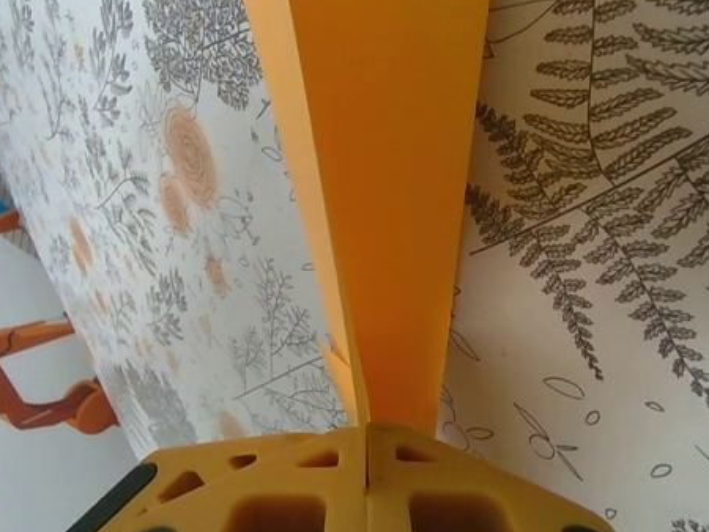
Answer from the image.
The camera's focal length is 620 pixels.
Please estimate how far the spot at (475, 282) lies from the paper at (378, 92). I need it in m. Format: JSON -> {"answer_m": 0.051}
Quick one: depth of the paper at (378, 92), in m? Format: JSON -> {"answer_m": 0.113}
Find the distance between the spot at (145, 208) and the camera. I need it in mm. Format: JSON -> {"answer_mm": 311}
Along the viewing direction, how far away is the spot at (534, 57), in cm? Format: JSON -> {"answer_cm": 10.6}
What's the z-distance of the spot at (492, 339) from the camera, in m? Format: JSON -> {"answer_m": 0.145}
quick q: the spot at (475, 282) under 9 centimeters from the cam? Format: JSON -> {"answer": false}
